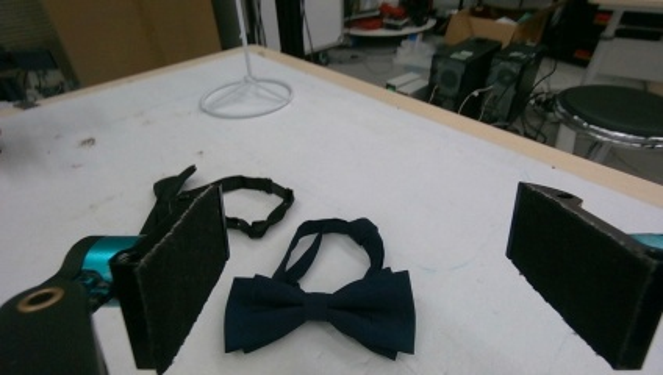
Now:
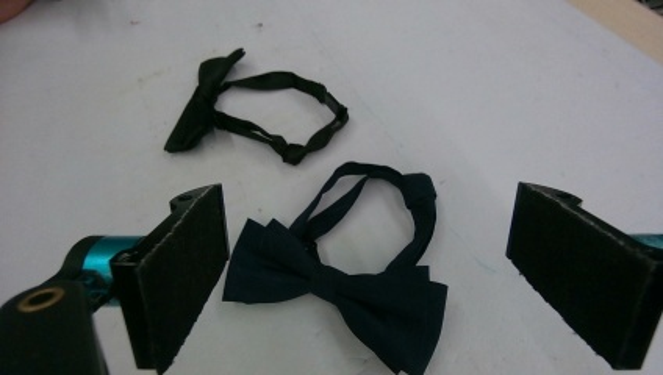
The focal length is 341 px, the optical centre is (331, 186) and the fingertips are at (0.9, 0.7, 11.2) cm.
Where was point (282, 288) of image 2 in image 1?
[279, 321]
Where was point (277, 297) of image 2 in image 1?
[276, 333]
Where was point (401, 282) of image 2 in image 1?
[375, 279]
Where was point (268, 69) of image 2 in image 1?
[216, 178]
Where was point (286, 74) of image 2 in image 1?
[235, 178]
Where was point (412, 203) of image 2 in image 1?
[361, 238]
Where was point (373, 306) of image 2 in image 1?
[360, 308]
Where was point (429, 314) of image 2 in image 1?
[402, 297]
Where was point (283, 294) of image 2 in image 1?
[282, 327]
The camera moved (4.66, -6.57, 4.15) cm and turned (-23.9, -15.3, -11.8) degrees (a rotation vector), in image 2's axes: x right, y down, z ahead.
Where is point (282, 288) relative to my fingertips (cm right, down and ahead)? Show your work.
In image 1: (279, 321)
Lens distortion: small
With the camera's turn undone = (279, 321) rotated by (23.9, 15.3, 11.8) degrees = (361, 169)
Parallax in y = 169 - 288 = -119 px
Pixels from centre = 169 - 186 = -17 px
Depth = (focal length * move down - pixels from centre * move ahead) / parallax = (341 * (-6.57) - (-17) * 4.15) / (-119) = (-2240.37 - (-70.55)) / (-119) = -2169.82 / (-119) = 18.2 cm
Right of the camera = (x - centre x) * depth / focal length = (282 - 331) * 18.2 / 341 = -2.6 cm
Down from the camera = (y - centre y) * depth / focal length = (288 - 186) * 18.2 / 341 = 5.4 cm
Offset = (right, down, depth) - fingertips = (-2.6, 5.4, 18.2) - (0.9, 0.7, 11.2) = (-3.5, 4.7, 7.0) cm
If I closed now, would that point be between the fingertips? no
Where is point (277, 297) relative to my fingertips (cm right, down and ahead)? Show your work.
In image 1: (276, 333)
Lens distortion: small
With the camera's turn undone = (276, 333) rotated by (23.9, 15.3, 11.8) degrees = (357, 178)
Parallax in y = 178 - 297 = -119 px
Pixels from centre = 178 - 186 = -8 px
Depth = (focal length * move down - pixels from centre * move ahead) / parallax = (341 * (-6.57) - (-8) * 4.15) / (-119) = (-2240.37 - (-33.2)) / (-119) = -2207.17 / (-119) = 18.5 cm
Right of the camera = (x - centre x) * depth / focal length = (277 - 331) * 18.5 / 341 = -2.9 cm
Down from the camera = (y - centre y) * depth / focal length = (297 - 186) * 18.5 / 341 = 6.0 cm
Offset = (right, down, depth) - fingertips = (-2.9, 6.0, 18.5) - (0.9, 0.7, 11.2) = (-3.8, 5.3, 7.3) cm
If I closed now, would that point be between the fingertips? no
